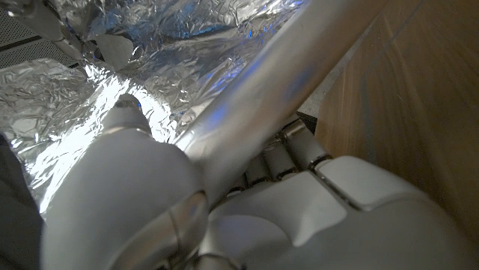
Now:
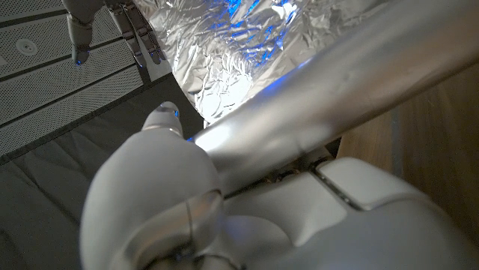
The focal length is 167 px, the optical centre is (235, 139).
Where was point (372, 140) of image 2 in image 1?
[345, 134]
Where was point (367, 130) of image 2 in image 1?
[339, 123]
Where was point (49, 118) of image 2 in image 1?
out of view
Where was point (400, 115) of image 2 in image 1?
[370, 108]
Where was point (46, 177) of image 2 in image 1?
out of view
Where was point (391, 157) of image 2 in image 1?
[365, 153]
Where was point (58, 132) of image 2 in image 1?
out of view
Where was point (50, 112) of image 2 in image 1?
out of view
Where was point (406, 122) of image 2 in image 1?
[377, 116]
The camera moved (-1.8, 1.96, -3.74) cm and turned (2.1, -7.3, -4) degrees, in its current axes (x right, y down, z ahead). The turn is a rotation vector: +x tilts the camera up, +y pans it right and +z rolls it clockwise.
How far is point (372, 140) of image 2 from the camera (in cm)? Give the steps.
Match in image 1: (345, 134)
Lens distortion: small
Without the rotation = (345, 134) rotated by (-2.1, 7.3, 4) degrees = (378, 149)
Shift in y = 149 - 140 = 9 px, too small to triangulate
Depth: about 40.3 cm
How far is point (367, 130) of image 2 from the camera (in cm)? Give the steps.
Match in image 1: (339, 123)
Lens distortion: small
Without the rotation = (339, 123) rotated by (-2.1, 7.3, 4) degrees = (372, 137)
Shift in y = 137 - 130 = 7 px, too small to triangulate
Depth: about 45.9 cm
